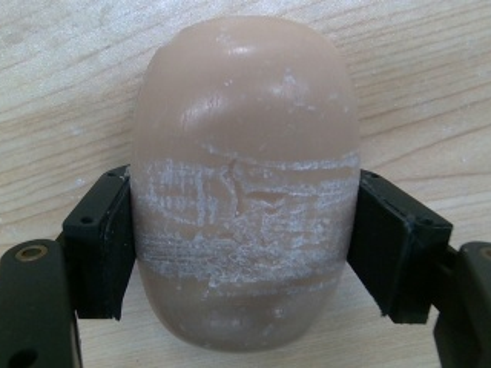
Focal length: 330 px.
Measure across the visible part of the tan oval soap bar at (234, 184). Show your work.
Physical span: about 4.8 cm
Edge pixels: (132, 184), (356, 184)
Span in the image = 356 - 132 = 224 px
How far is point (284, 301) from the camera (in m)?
0.07
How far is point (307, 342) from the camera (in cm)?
11.9
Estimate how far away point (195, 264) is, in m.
0.07
